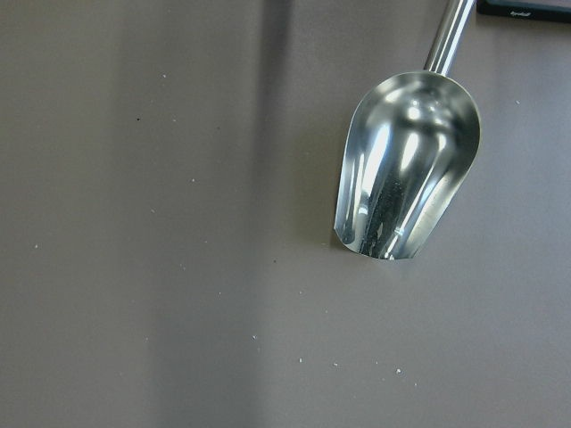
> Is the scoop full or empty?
The scoop is empty.
> Distance from camera to the metal scoop @ (410, 170): does it exceed 0.5 meters?
nope
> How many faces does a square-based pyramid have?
A square-based pyramid has five faces.
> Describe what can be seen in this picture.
A shiny metal scoop lies on a grey surface, with part of a black object showing in the top right corner.
> Could you tell me how far apart the surface at (219, 68) and the metal scoop @ (410, 170) really are?
0.181 meters
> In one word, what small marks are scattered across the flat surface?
Specks
